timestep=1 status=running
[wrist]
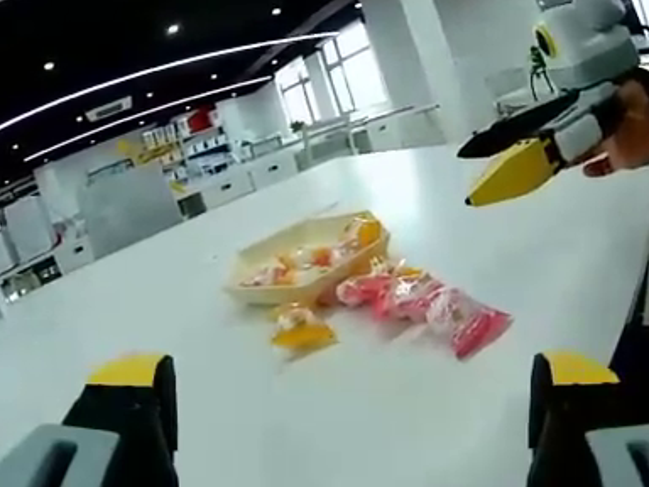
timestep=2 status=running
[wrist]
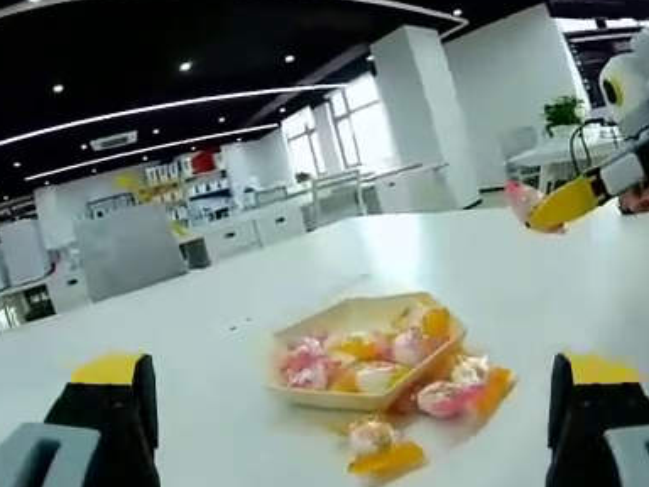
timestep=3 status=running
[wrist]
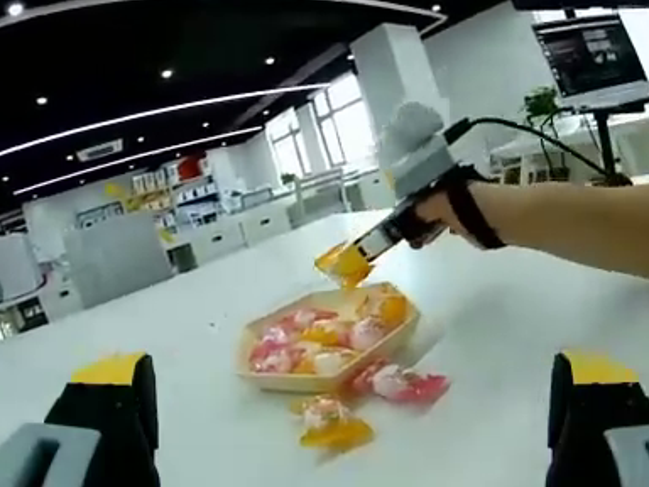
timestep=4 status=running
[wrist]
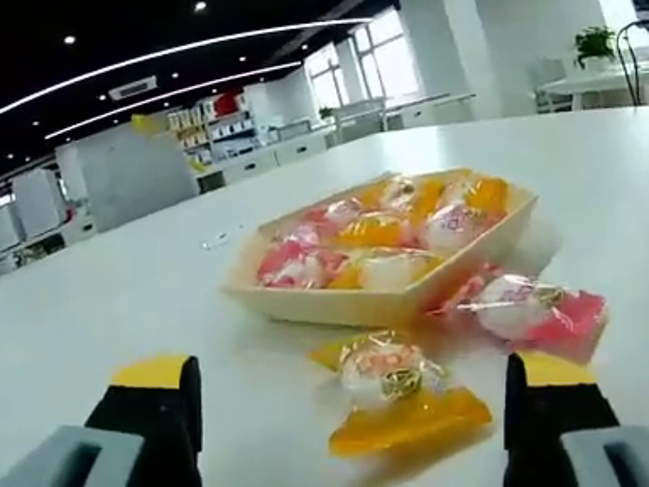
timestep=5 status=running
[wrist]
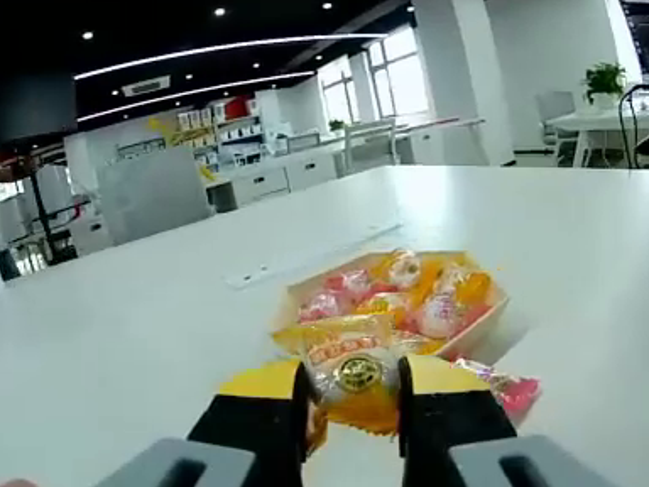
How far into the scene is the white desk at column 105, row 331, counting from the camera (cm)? 42.3
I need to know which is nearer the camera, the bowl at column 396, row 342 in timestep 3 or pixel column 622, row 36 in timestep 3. bowl at column 396, row 342 in timestep 3
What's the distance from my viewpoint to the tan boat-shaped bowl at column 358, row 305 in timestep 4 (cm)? 15.9
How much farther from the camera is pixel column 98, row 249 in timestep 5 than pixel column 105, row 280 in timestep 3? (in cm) 64.9
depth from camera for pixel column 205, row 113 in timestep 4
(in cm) 567.2
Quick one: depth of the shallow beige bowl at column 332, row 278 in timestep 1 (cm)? 34.4
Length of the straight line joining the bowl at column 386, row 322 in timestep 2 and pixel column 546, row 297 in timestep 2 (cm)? 19.8
